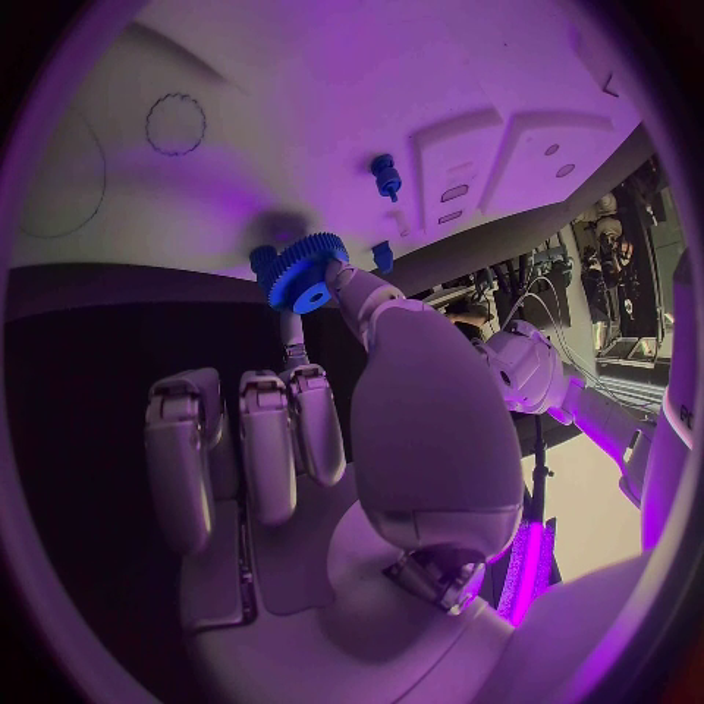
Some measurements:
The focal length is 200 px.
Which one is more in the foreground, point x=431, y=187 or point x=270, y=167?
point x=270, y=167

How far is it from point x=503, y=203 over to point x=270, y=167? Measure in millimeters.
210

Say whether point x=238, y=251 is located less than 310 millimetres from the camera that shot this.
Yes

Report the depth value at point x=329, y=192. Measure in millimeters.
108

